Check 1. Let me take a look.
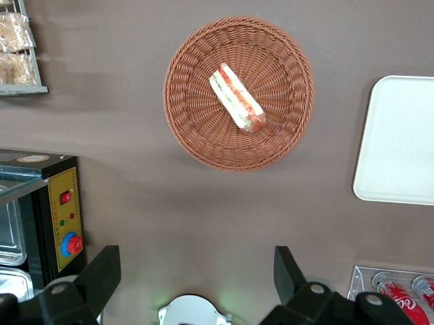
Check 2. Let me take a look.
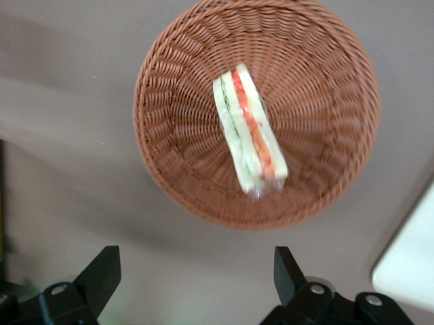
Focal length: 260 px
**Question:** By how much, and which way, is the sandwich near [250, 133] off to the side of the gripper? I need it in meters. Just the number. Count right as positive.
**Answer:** +0.046

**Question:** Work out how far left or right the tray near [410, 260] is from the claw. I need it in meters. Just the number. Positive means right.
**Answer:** +0.313

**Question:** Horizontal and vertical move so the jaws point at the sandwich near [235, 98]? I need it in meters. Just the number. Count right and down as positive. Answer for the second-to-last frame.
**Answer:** [+0.044, -0.121]

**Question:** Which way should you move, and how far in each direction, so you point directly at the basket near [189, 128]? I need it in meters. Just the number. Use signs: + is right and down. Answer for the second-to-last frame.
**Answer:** [-0.049, -0.064]

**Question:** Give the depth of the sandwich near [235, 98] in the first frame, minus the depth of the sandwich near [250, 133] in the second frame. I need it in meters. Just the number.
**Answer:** 0.191

